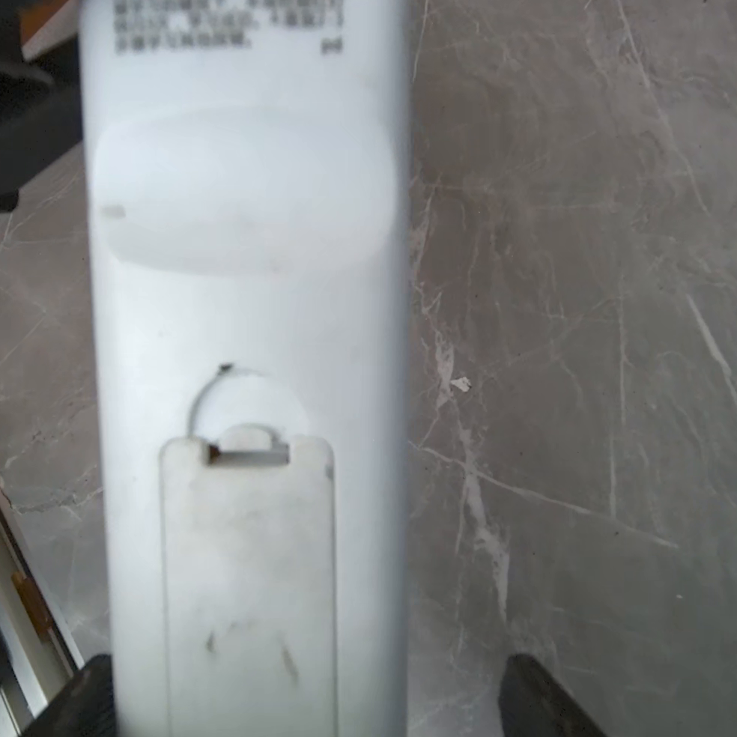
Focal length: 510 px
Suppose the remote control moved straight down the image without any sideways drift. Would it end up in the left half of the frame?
yes
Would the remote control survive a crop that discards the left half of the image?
no
